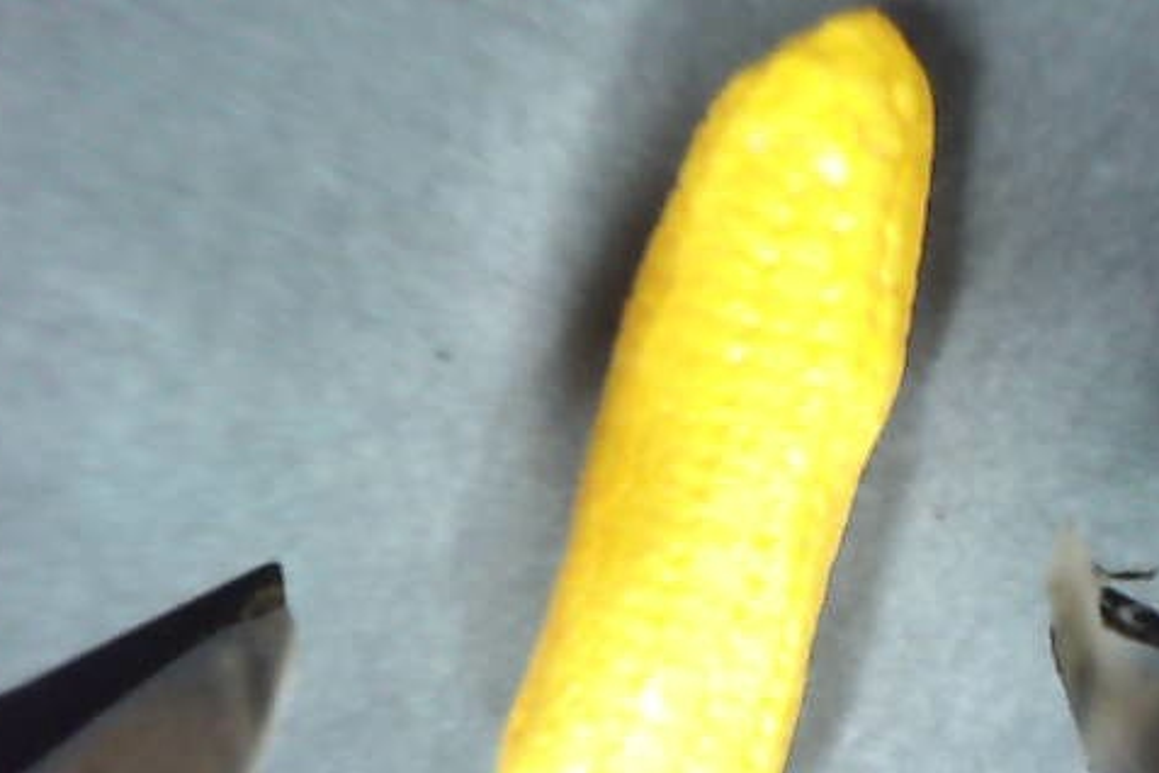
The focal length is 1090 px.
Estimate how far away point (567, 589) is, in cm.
15.1
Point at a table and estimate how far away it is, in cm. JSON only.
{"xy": [178, 171], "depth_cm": 17.4}
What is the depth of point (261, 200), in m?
0.173
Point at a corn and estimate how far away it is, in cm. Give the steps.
Location: (725, 509)
Opposite edges: (590, 445), (847, 518)
Apparent size = √((847 - 590)² + (518 - 445)²) = 267 px
Physical size ≈ 3.6 cm
Depth = focal length · physical size / apparent size = 1090 · 3.6 / 267 = 14.7 cm
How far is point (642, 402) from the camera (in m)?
0.143
